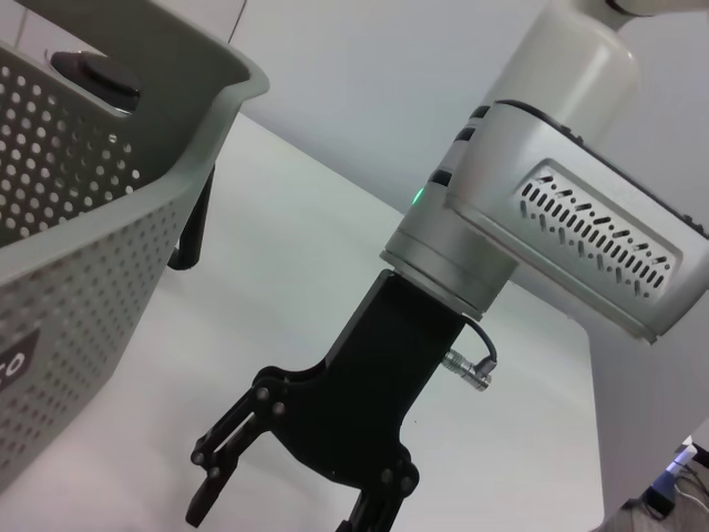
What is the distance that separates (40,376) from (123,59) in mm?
179

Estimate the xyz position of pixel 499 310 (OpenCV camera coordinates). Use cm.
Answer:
(16.8, 4.4, 75.1)

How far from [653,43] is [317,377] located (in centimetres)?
66.4

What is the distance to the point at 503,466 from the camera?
50.2cm

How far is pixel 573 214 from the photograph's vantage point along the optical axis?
243 mm

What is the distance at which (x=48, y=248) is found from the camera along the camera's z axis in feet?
0.620

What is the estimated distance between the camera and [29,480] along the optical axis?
1.006 ft

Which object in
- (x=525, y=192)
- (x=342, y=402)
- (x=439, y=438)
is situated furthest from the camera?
(x=439, y=438)

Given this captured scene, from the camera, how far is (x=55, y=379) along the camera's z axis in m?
0.268

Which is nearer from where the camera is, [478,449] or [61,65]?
[61,65]

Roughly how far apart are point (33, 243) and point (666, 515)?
229.7 centimetres

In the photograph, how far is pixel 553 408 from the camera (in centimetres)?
62.1

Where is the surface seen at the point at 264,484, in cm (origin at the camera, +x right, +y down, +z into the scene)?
(-4.6, 11.7, 37.1)

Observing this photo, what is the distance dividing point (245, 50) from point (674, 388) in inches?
27.72

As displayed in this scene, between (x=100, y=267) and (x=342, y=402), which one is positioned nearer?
(x=100, y=267)

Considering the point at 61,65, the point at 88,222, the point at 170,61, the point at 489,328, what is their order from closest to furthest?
the point at 88,222 < the point at 170,61 < the point at 61,65 < the point at 489,328

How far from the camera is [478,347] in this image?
2.123 ft

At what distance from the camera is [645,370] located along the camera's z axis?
884 millimetres

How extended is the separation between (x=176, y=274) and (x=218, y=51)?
0.694 feet

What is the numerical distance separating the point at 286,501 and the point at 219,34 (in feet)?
2.146

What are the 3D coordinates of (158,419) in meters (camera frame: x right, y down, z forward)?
(-0.104, 0.082, 0.374)

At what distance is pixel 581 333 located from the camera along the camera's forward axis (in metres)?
0.824
